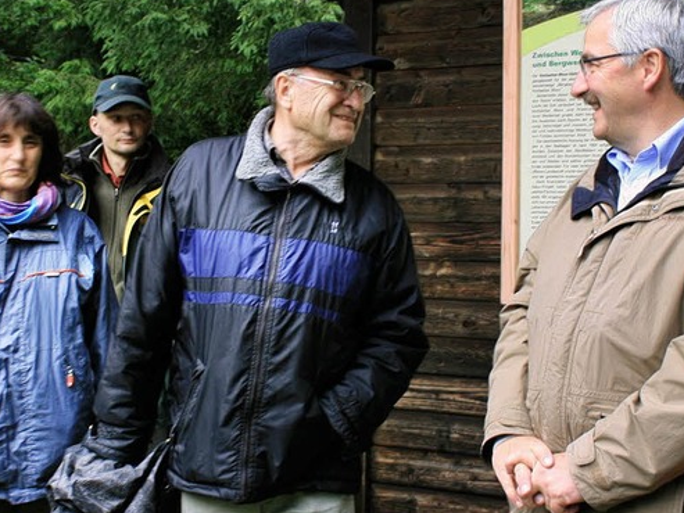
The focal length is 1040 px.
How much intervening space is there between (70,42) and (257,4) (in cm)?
393

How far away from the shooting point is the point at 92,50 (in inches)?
487

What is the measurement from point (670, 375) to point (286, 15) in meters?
7.68

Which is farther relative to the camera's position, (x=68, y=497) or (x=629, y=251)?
(x=68, y=497)

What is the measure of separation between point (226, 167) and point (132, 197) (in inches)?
48.6

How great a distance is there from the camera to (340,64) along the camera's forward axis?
2721mm

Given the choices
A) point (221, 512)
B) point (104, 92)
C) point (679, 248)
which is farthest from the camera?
point (104, 92)

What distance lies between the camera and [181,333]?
9.25 ft

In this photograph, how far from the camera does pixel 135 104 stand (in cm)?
406

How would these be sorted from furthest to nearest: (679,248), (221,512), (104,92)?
1. (104,92)
2. (221,512)
3. (679,248)

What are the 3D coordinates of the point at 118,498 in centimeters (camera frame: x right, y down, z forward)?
(-60, 65, 276)

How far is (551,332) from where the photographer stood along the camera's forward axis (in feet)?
7.46

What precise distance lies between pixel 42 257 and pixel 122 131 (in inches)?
40.9

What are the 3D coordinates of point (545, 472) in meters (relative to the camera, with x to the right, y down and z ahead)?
(0.43, 0.46, 2.19)

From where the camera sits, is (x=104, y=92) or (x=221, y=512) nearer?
(x=221, y=512)

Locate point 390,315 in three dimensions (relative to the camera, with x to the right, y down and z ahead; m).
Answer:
(0.13, 0.16, 2.86)

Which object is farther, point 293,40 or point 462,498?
point 462,498

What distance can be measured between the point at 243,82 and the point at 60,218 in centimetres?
732

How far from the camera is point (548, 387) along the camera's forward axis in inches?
88.9

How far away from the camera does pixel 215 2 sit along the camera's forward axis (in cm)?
987

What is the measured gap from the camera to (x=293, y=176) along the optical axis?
2810 millimetres

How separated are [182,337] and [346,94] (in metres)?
0.79

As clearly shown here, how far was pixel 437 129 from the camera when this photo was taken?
171 inches
